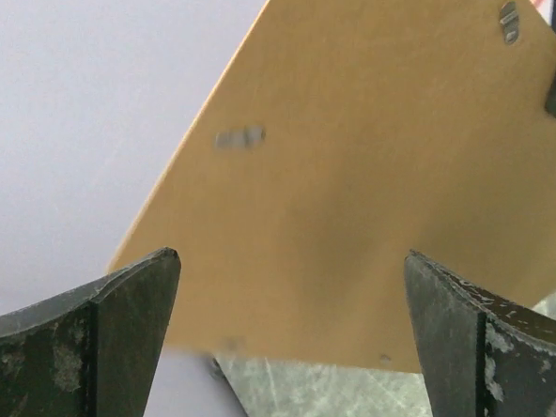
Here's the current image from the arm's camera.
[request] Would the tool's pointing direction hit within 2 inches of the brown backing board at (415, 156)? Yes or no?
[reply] No
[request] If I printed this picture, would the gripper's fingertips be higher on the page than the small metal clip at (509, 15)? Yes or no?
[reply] No
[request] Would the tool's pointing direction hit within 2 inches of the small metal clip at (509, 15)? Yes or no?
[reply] No
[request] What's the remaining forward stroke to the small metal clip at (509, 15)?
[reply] Roughly 11.3 centimetres
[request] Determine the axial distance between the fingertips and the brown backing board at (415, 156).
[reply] Roughly 8.6 centimetres
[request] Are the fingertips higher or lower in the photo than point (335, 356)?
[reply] Higher
